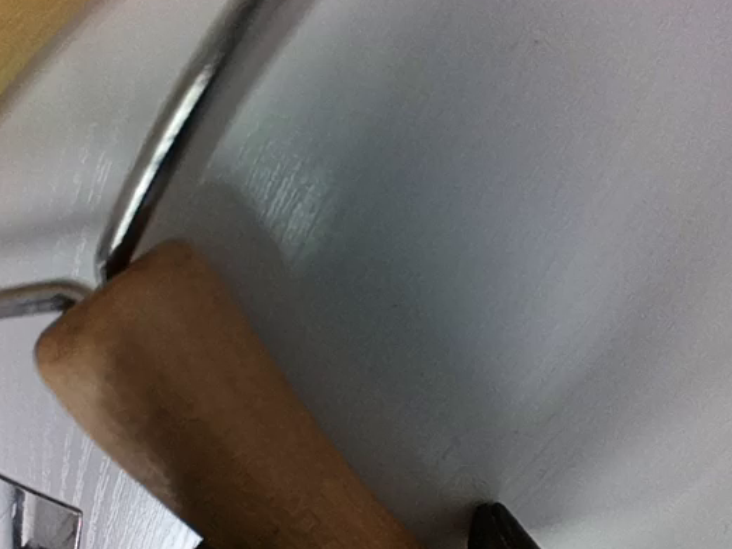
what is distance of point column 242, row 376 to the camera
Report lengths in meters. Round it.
0.07 m

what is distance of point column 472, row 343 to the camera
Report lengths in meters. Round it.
0.08 m

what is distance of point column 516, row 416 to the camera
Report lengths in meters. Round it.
0.08 m

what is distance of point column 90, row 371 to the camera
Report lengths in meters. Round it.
0.06 m

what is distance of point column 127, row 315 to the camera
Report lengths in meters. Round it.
0.06 m

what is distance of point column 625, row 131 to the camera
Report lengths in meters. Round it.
0.06 m

